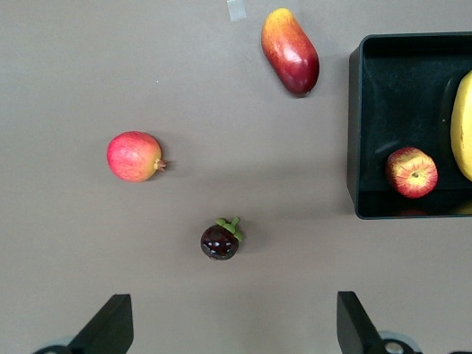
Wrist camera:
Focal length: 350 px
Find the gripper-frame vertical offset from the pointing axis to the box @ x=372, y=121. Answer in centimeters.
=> up by 10.3 cm
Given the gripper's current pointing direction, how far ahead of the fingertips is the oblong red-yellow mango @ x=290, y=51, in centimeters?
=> roughly 32.5 cm
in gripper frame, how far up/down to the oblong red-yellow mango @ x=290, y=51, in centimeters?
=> up by 19.4 cm
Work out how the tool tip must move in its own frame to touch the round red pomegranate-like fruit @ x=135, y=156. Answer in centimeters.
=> left by 16.9 cm, up by 5.0 cm, forward by 34.3 cm
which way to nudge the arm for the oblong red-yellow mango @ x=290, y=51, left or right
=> right
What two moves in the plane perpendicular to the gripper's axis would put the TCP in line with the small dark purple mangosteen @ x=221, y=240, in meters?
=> left by 0.048 m, down by 0.080 m
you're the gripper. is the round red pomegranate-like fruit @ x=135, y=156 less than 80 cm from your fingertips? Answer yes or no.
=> yes
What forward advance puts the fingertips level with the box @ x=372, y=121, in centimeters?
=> roughly 39.3 cm
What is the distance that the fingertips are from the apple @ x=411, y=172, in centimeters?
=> roughly 41.0 cm
